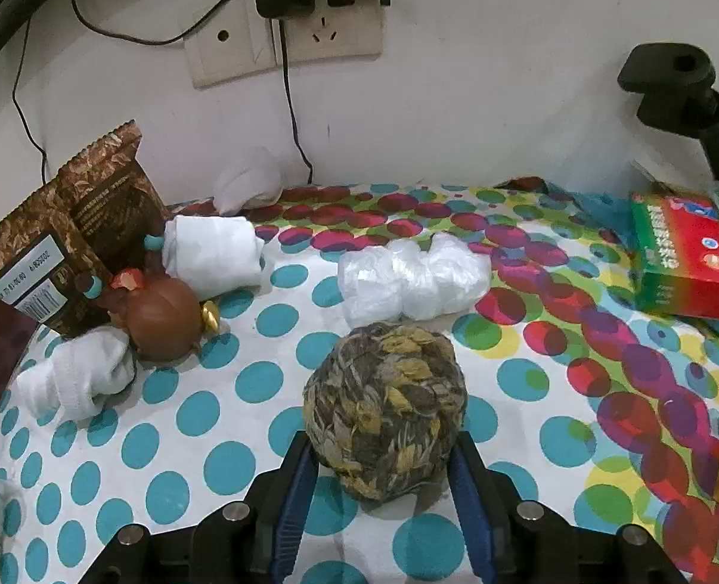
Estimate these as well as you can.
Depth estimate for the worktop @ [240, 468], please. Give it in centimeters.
Around 12.9 centimeters.
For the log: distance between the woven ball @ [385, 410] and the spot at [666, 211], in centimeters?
I get 24.6 centimeters.
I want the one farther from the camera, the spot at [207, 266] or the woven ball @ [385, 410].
Looks like the spot at [207, 266].
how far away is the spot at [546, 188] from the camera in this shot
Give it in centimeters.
About 28.4 centimeters from the camera.
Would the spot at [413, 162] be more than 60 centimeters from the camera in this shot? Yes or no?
No
